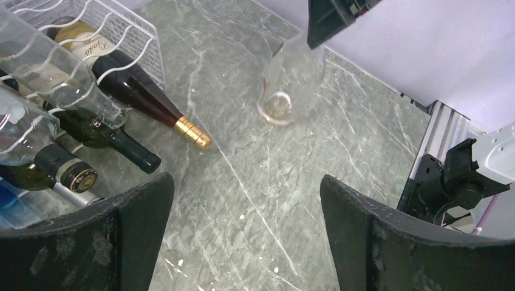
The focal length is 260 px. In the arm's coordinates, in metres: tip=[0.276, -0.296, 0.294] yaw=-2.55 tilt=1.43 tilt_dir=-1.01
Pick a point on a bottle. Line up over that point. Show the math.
Bottle: pixel (127, 84)
Where the gripper would land: (214, 254)
Gap right in the image ≈ -0.167 m
Gap up in the image ≈ 0.244 m
Image right, in the arm's axes = (cos(yaw), sin(yaw)) = (cos(-2.55), sin(-2.55)) = (-0.830, -0.558)
Image up, in the arm's axes = (-sin(yaw), cos(yaw)) = (0.558, -0.830)
Move = gap right * image right + gap up * image up = -0.167 * (-0.830, -0.558) + 0.244 * (0.558, -0.830) = (0.275, -0.109) m
New position = tip + move = (0.276, -0.296) + (0.275, -0.109) = (0.551, -0.405) m
Length of the move = sqrt(0.275^2 + (-0.109)^2) = 0.296 m
Lined up before the move (within 0.02 m)? 0.296 >= 0.02, so no
